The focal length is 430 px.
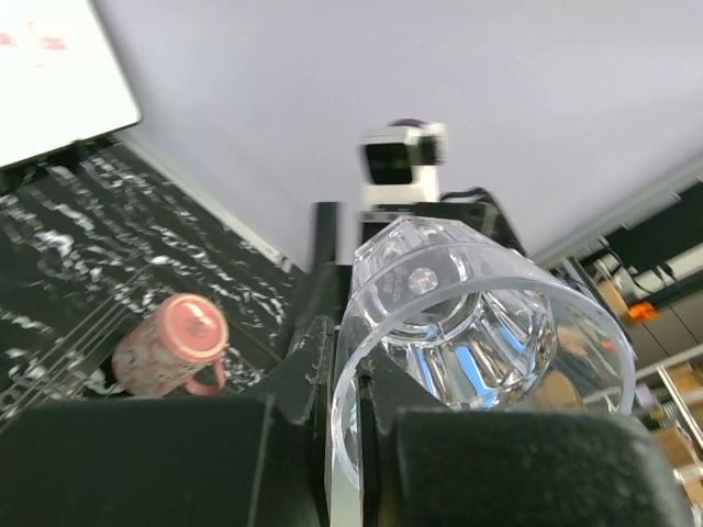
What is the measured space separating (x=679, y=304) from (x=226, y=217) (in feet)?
16.65

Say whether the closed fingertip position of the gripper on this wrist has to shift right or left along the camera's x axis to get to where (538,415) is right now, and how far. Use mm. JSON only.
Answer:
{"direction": "right", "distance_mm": 17}

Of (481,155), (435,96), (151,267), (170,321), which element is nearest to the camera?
(170,321)

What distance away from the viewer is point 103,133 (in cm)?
70.8

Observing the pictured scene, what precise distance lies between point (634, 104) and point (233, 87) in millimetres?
695

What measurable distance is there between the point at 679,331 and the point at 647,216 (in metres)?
4.26

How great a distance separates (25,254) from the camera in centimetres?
53.2

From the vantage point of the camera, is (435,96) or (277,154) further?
(277,154)

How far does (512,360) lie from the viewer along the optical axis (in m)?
0.14

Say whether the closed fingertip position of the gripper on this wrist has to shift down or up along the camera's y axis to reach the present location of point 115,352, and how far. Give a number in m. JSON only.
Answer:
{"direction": "down", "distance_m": 0.085}

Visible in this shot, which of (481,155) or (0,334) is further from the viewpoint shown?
(481,155)

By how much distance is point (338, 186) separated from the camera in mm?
866

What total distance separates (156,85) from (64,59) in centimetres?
16.1

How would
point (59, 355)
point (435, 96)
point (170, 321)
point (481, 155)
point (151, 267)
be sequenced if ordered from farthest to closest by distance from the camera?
point (481, 155) > point (435, 96) > point (151, 267) > point (59, 355) > point (170, 321)

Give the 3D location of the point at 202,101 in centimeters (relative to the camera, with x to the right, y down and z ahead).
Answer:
(-28.1, -31.1, 79.6)

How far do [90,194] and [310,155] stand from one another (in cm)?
38.3

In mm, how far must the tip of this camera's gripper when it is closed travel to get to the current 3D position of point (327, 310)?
168

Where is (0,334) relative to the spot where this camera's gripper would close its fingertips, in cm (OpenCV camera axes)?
(-38.6, 5.4, 31.7)

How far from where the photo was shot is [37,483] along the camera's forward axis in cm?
3.0

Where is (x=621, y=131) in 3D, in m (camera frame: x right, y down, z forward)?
(0.467, -0.238, 0.738)

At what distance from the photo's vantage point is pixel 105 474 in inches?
1.19

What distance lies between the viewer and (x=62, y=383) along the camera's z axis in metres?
0.48

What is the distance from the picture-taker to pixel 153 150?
0.82 meters

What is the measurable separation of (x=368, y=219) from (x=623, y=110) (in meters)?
0.62

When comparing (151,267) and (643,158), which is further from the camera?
(643,158)

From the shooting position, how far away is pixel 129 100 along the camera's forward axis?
30.45 inches

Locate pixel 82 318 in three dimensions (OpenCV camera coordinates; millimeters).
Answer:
(-342, 65, 537)
